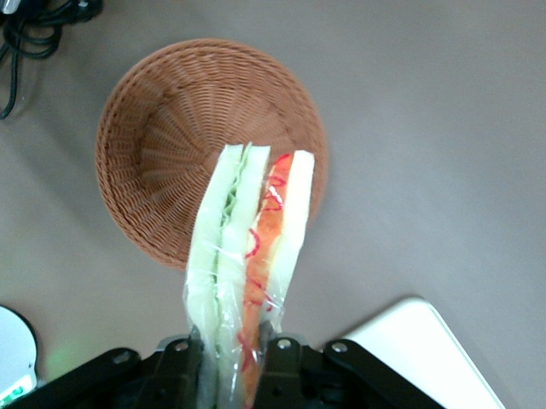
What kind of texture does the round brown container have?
It has a woven, wicker-like texture.

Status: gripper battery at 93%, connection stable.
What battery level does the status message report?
The gripper battery is at 93%.

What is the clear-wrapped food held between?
Gripper

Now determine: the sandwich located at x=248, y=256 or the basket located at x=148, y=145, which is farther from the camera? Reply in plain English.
Probably the basket.

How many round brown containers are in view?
One

